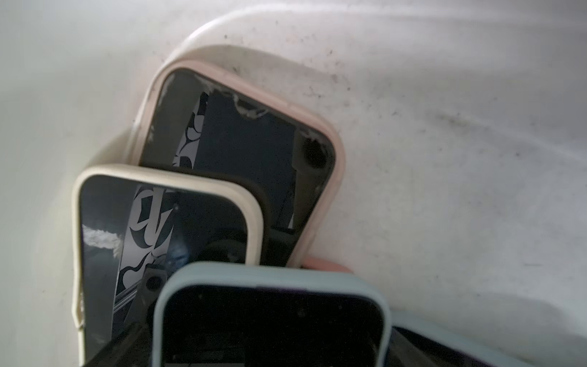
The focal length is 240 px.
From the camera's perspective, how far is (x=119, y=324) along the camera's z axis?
0.094 meters

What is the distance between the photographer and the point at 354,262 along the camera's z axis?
110 millimetres

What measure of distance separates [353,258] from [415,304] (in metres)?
0.032

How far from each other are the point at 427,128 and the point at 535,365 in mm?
101

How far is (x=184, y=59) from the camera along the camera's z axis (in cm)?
10.3

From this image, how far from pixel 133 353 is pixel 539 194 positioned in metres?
0.153

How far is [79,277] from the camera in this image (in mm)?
93

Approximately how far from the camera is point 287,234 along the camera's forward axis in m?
0.105

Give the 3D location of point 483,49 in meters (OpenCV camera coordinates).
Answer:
(0.064, -0.042, 0.092)

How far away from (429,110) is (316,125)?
0.136 ft

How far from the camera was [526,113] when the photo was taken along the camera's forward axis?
0.309 ft

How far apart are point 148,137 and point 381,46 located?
0.345 ft

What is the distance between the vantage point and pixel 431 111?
0.097m

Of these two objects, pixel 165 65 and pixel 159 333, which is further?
pixel 165 65

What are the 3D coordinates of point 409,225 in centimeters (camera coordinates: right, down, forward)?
(4.7, 1.6, 10.5)

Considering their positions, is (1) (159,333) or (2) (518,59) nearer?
(1) (159,333)

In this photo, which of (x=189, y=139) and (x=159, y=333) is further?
(x=189, y=139)

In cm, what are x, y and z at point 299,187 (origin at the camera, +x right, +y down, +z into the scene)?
(0.2, 0.2, 10.3)

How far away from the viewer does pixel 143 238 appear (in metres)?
0.091

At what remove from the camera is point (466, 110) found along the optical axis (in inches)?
3.77

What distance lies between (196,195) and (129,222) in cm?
3.0
